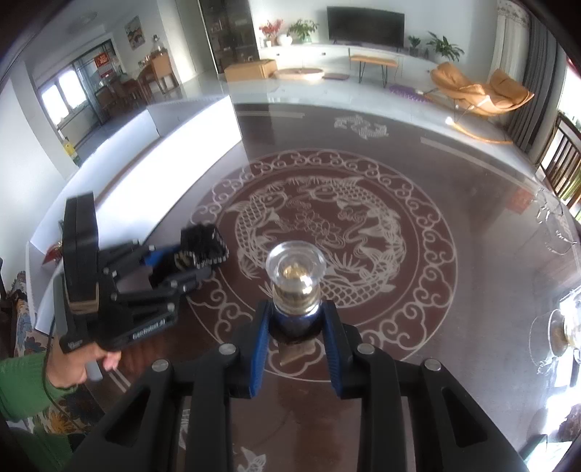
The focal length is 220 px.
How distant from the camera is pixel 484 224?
0.826ft

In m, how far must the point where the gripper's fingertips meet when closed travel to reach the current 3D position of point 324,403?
0.120

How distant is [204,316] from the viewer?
0.231 m

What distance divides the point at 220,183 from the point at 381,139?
1.016ft

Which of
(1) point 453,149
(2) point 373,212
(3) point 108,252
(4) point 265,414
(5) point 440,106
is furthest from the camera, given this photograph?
(5) point 440,106

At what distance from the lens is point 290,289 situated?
84 millimetres

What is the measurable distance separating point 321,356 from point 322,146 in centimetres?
33.5

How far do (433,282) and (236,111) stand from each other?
1.944ft

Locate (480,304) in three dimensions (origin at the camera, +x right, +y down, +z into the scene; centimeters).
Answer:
(22.6, 6.7, 19.6)

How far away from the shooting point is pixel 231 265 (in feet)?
0.857

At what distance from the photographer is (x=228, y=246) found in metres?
0.277

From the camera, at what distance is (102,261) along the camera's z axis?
184mm

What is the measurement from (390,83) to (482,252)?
2.612 metres

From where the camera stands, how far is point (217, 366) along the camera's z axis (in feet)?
0.215

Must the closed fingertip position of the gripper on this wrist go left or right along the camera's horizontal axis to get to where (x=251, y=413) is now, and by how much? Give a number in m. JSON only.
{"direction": "left", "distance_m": 0.043}

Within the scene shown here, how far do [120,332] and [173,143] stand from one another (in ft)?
0.904

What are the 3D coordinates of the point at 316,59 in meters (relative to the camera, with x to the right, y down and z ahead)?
(0.272, -2.346, 2.002)

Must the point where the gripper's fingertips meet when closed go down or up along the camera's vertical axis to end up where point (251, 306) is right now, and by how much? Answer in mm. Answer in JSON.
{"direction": "down", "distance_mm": 25}

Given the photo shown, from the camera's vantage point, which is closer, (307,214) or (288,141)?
(307,214)

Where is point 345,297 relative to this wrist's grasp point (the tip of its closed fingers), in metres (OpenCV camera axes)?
(0.052, 0.013, 0.098)

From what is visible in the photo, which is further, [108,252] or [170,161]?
[170,161]

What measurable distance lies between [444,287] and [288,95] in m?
2.237

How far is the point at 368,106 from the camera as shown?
1536 mm

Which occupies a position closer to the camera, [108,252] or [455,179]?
[108,252]

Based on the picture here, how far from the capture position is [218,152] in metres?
0.376

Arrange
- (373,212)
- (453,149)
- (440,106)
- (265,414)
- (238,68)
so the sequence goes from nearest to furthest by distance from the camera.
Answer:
(265,414)
(373,212)
(453,149)
(440,106)
(238,68)

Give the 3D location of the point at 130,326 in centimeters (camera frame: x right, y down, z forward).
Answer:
(-13.8, 6.5, 14.2)
